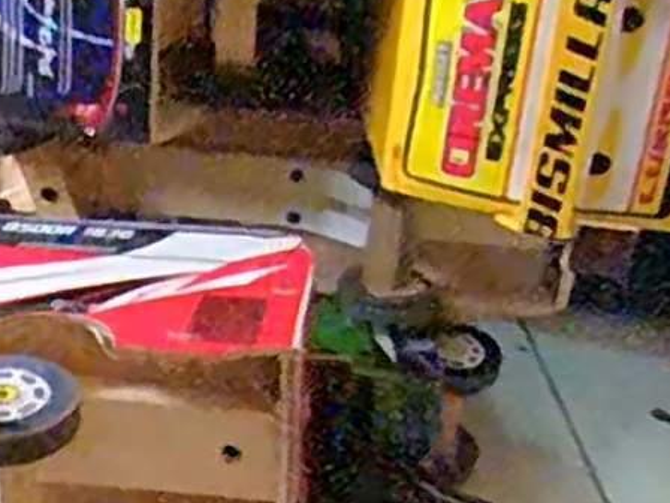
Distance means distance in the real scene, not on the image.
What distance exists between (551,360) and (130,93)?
1.269ft

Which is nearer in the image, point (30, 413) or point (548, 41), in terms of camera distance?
point (30, 413)

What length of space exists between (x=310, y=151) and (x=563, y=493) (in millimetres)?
257

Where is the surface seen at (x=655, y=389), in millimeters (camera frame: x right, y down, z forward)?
(213, 94, 765)

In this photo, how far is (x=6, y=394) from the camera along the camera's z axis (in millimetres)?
371

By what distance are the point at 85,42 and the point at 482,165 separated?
0.182 m

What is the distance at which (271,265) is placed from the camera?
0.474 m

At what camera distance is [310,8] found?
0.534m

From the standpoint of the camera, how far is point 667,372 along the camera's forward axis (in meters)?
0.793

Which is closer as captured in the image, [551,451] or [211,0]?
[211,0]

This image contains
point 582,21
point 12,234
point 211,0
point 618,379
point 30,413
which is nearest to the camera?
point 30,413

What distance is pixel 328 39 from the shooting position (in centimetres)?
54.1

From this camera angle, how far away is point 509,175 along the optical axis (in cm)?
44.1

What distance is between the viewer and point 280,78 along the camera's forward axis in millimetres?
581

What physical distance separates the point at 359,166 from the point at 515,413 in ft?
0.734

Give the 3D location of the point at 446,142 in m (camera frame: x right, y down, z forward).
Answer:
(0.044, -0.043, 0.456)

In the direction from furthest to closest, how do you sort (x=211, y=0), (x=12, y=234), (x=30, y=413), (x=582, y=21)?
(x=211, y=0) → (x=12, y=234) → (x=582, y=21) → (x=30, y=413)

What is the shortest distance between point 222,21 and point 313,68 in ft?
0.194

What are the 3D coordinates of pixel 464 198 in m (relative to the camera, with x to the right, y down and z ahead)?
(0.052, -0.021, 0.462)

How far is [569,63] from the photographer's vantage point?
0.414 metres

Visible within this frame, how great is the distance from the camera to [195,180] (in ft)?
2.122

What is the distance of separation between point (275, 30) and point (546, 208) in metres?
0.195

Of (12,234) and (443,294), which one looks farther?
(443,294)
